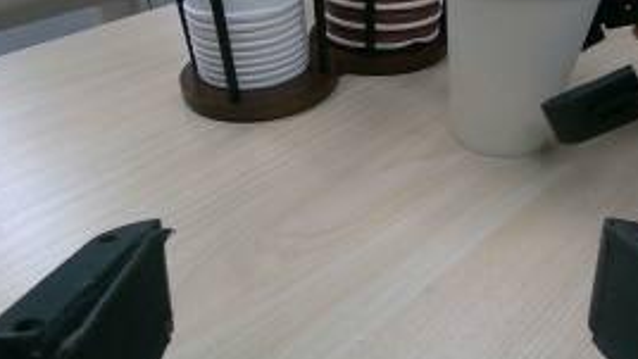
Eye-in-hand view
Input: Which object, the point at (79, 224) or the point at (636, 303), has more distance to the camera?
Output: point at (79, 224)
Input: How much depth separates the point at (386, 281) from the point at (436, 65), in inches? Number only.
Output: 6.3
Input: What depth does the camera see the point at (151, 210) at, in inches? Number only.
Output: 10.1
Input: Estimate how far from the lens the point at (374, 236) is. [inches] Number only.
Output: 9.1
Input: what is distance of the point at (489, 307) to the camera
[inches] Number only.
Output: 7.6
Input: Could you tell me how far apart the point at (386, 281) and the point at (79, 224) really are, in inches? Number only.
Output: 5.9
Input: If you measured straight from the point at (636, 303) to the point at (151, 210) with a ruler, what would you get, in inches? Number only.
Output: 8.8
